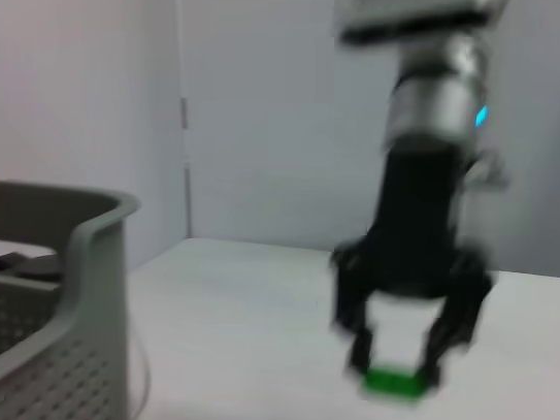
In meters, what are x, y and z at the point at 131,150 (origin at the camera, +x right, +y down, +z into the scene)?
(-0.183, -0.074, 0.772)

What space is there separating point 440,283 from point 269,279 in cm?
41.4

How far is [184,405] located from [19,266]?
0.160 metres

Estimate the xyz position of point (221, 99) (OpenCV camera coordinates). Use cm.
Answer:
(-8.2, -15.3, 87.4)

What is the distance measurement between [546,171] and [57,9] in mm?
595

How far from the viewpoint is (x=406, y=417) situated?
46.5 cm

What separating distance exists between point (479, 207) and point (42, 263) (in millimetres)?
574

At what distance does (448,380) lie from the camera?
1.699ft

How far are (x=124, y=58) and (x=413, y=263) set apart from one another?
517 mm

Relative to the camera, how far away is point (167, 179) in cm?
86.1

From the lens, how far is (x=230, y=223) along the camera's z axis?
91.0 centimetres

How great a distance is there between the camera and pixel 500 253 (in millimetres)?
829

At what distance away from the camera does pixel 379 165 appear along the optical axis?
2.755 feet

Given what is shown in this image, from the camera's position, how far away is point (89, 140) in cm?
68.8

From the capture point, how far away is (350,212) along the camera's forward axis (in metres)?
0.863

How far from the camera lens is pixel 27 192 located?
14.11 inches

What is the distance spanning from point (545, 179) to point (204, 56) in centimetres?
47.0

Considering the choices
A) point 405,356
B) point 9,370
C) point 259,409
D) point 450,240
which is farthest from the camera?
point 405,356

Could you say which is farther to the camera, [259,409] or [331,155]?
[331,155]

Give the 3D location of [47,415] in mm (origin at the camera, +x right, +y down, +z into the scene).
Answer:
(-97, 86, 260)

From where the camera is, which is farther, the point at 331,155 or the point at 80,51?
the point at 331,155

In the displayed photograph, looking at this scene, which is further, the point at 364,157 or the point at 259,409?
the point at 364,157

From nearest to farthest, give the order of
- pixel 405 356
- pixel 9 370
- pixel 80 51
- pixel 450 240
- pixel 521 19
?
1. pixel 9 370
2. pixel 450 240
3. pixel 405 356
4. pixel 80 51
5. pixel 521 19
